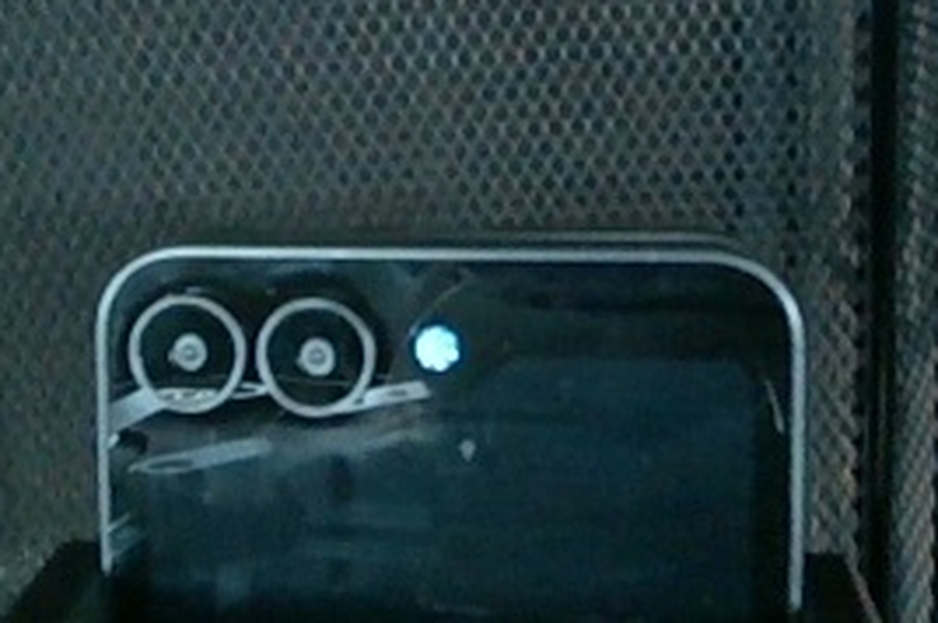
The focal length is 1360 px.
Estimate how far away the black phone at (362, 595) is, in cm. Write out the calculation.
Actual span ≈ 7.2 cm
Endpoints: (113, 600), (799, 588)
Span in the image = √((799 - 113)² + (600 - 588)²) = 686 px
Depth = focal length · actual span / span in the image = 1360 · 7.2 / 686 = 14.3 cm
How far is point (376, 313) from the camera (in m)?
0.141
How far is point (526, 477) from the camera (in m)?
0.141
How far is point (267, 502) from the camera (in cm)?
14.2
